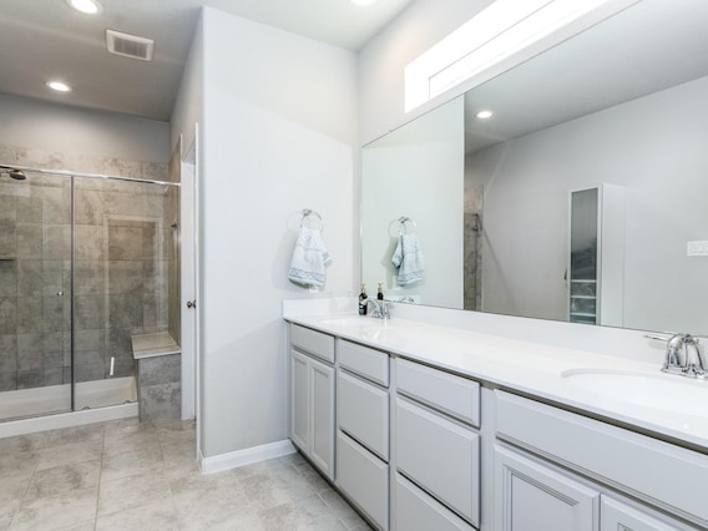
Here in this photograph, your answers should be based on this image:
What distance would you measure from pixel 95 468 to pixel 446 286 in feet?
7.50

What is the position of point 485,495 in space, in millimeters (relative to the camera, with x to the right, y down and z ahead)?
(384, 675, 1152)

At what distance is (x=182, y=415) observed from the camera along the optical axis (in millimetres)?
2960

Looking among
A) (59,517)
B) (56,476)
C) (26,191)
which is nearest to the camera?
(59,517)

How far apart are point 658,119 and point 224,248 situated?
2.00 metres

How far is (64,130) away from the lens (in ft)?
11.5

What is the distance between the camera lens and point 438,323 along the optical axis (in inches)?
82.7

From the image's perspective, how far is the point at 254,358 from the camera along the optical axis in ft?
7.61

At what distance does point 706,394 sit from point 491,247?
3.06ft

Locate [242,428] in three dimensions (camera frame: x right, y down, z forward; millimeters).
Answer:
(-667, 969, 2278)

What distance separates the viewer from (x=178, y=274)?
3179 mm

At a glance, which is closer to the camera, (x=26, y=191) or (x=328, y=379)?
(x=328, y=379)

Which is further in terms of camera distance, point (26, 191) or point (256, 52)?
point (26, 191)

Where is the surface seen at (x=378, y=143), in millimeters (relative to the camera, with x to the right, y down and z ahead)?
(157, -804, 2570)

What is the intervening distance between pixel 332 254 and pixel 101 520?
182cm

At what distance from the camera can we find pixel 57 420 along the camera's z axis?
108 inches

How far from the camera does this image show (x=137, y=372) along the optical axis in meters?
2.93

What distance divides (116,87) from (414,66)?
2506 millimetres

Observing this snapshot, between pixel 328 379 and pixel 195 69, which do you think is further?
pixel 195 69

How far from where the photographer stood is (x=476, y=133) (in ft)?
6.23

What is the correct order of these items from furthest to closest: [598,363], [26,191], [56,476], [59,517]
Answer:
[26,191]
[56,476]
[59,517]
[598,363]

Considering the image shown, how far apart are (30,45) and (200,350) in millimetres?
2344

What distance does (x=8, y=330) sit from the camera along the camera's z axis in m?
3.16
